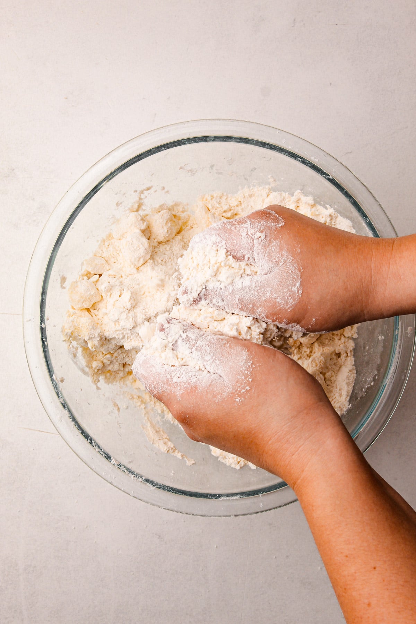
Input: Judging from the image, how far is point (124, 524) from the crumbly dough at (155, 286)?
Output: 21.9 centimetres
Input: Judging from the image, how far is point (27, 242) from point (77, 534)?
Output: 25.1 centimetres
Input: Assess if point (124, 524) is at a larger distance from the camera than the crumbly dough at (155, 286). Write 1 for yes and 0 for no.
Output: 1
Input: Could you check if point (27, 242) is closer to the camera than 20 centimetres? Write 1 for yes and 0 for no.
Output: 0
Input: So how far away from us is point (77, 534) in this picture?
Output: 43.3 centimetres
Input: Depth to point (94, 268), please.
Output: 35.4 centimetres
